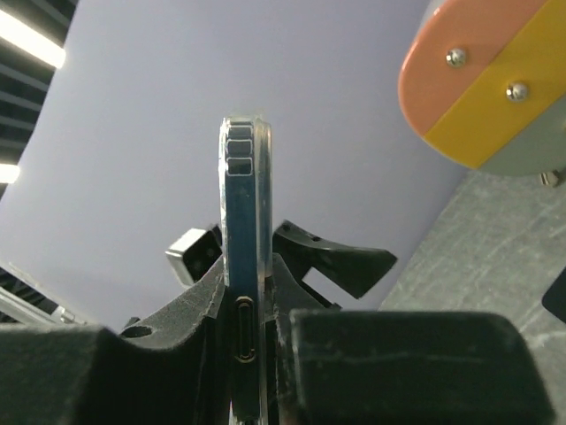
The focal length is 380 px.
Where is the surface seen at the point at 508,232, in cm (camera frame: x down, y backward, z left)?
(2.7, -53.6, -30.9)

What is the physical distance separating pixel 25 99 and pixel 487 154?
10.356 feet

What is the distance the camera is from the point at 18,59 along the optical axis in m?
2.529

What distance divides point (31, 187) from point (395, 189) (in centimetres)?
80.8

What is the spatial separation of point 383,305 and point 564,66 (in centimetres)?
52.5

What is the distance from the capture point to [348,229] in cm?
80.5

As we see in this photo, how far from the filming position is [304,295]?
0.097m

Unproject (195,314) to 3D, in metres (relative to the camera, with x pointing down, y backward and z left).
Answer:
(0.022, -0.083, 0.019)

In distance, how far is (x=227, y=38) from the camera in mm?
760

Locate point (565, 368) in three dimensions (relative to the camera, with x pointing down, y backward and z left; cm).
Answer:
(14.1, -35.2, -25.4)

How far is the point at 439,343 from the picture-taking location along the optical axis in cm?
3.3

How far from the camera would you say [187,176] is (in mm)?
812

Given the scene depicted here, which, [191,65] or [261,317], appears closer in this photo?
[261,317]

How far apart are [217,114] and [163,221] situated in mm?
260

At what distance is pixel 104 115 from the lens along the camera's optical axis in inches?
31.80

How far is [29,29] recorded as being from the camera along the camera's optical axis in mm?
2314

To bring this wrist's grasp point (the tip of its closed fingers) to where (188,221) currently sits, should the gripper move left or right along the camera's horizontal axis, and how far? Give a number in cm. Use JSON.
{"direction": "left", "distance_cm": 19.4}

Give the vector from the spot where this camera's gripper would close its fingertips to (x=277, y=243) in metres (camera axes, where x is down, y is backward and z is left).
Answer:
(0.011, -0.215, -0.006)

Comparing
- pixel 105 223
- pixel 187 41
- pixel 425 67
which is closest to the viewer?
pixel 425 67

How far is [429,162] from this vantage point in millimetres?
773

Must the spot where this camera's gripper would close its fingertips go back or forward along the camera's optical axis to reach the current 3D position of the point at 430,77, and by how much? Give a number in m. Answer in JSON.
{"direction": "forward", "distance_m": 0.296}

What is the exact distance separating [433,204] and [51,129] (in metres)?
0.835

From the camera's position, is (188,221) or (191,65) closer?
(191,65)

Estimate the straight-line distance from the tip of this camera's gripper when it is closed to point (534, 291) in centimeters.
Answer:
41.3

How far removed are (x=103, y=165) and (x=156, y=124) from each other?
0.510 ft

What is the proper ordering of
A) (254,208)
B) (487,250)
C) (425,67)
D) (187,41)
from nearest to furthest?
(254,208) < (425,67) < (487,250) < (187,41)
